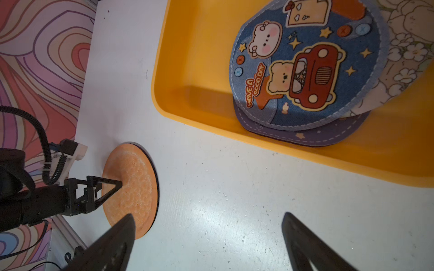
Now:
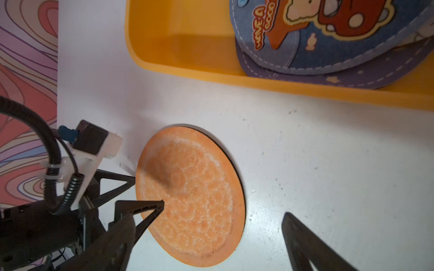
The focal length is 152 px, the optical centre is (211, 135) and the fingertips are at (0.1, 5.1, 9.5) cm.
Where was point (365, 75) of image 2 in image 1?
[322, 134]
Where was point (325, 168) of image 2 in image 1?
[300, 199]
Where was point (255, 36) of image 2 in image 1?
[247, 98]
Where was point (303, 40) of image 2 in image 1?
[280, 106]
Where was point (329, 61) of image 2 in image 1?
[297, 123]
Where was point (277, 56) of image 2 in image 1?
[262, 114]
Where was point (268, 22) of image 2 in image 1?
[256, 90]
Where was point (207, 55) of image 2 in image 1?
[211, 105]
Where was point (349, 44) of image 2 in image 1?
[310, 113]
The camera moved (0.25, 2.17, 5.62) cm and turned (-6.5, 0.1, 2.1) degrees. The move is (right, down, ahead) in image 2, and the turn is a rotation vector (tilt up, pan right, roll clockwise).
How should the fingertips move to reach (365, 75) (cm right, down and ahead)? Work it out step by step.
Match in image 1: (322, 134)
Lens distortion: small
With the camera's turn undone = (322, 134) rotated by (6.5, -0.1, -2.1) degrees = (322, 113)
Disparity in x = 322 - 365 = -43 px
Pixels from centre = 322 - 211 = 111 px
Depth = (focal length · move right - pixels from centre · move ahead) / disparity = (152 · 0.25 - 111 · 5.62) / (-43) = (38 - 623.82) / (-43) = -585.82 / (-43) = 13.6 cm
Right of the camera ≈ 13.8 cm
Down from the camera ≈ -5.0 cm
From the fingertips = (right, down, depth) - fingertips = (13.8, -5.0, 13.6) - (0.1, 5.1, 9.5) = (13.7, -10.1, 4.1) cm
Would the fingertips close on that exact spot? no
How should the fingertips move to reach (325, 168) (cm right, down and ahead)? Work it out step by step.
Match in image 1: (300, 199)
Lens distortion: small
With the camera's turn undone = (300, 199) rotated by (6.5, -0.1, -2.1) degrees = (298, 176)
Disparity in x = 298 - 325 = -27 px
Pixels from centre = 298 - 211 = 87 px
Depth = (focal length · move right - pixels from centre · move ahead) / disparity = (152 · 0.25 - 87 · 5.62) / (-27) = (38 - 488.94) / (-27) = -450.94 / (-27) = 16.7 cm
Right of the camera ≈ 12.6 cm
Down from the camera ≈ 3.4 cm
From the fingertips = (right, down, depth) - fingertips = (12.6, 3.4, 16.7) - (0.1, 5.1, 9.5) = (12.5, -1.7, 7.2) cm
Would the fingertips close on that exact spot? no
